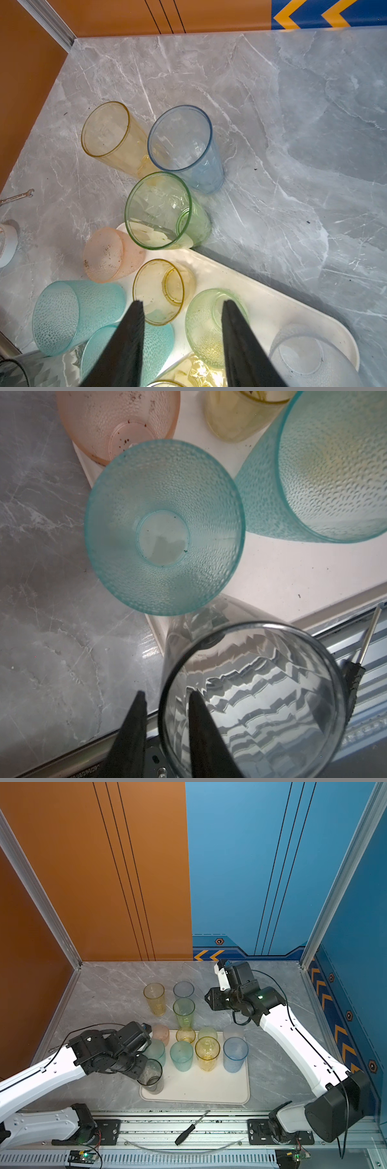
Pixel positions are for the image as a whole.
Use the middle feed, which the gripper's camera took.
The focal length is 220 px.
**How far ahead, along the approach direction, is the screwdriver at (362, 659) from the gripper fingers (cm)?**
around 11.6 centimeters

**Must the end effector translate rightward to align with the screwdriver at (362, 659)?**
yes

